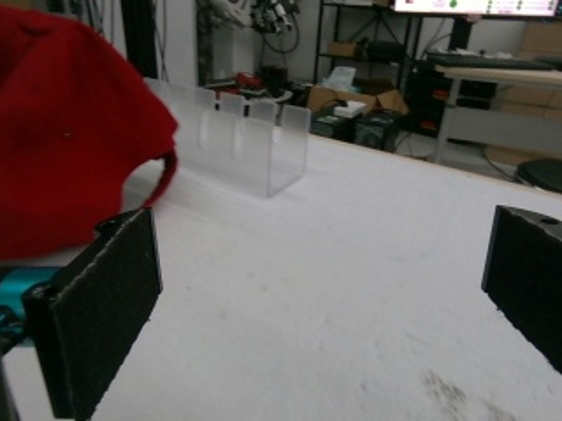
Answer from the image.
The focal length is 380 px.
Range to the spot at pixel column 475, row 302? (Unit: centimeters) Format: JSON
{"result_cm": 22.6}
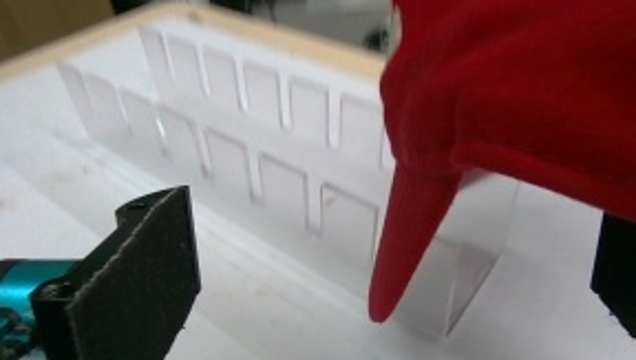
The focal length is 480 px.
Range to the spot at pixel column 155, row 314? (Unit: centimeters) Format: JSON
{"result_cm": 8.4}
